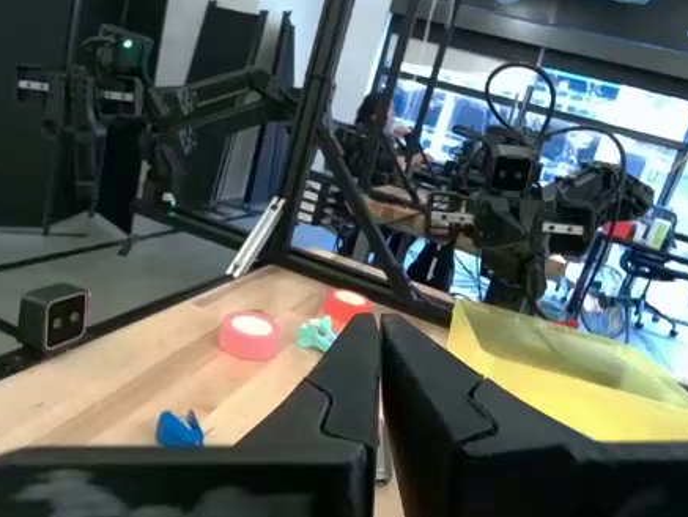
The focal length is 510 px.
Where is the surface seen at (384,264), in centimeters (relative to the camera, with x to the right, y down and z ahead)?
(6.2, 0.8, 78.6)

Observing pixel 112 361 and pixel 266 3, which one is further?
pixel 266 3

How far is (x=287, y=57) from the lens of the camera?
12.297ft

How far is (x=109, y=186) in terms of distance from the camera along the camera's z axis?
348.7cm

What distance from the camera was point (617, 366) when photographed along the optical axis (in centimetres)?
70.2

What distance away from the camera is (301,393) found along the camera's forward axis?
0.231 feet

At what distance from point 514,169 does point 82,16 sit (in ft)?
10.10

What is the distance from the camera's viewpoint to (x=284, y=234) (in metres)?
0.82

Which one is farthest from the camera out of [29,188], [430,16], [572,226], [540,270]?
[430,16]

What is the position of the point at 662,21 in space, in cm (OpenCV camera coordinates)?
(236.9, -176.5, 378.0)

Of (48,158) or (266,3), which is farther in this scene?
(266,3)

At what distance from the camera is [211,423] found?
1.325 feet

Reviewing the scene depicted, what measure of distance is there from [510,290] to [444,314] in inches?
3.99

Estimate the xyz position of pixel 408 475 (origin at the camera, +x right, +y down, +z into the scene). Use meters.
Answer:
(0.010, 0.035, 0.083)

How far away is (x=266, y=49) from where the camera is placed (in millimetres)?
3744

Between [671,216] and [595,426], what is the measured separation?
3.63m

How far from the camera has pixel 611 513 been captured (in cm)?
3.5

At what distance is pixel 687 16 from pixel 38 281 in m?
4.60

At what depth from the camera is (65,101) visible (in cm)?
72.3

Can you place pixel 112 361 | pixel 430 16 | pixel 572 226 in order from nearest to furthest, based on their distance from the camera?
1. pixel 112 361
2. pixel 572 226
3. pixel 430 16

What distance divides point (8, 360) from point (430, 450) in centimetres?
42.9

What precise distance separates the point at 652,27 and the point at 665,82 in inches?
16.64

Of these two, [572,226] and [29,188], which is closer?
[572,226]
